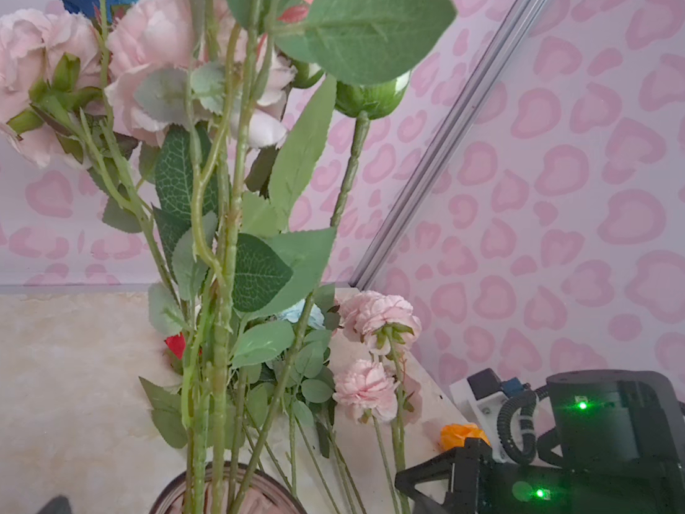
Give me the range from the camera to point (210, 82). About 14.1 cm
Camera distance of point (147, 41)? About 14.1 cm
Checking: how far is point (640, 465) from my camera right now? About 32.7 cm
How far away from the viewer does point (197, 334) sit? About 17.1 cm
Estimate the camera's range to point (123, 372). About 46.3 cm
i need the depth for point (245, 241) About 15.9 cm
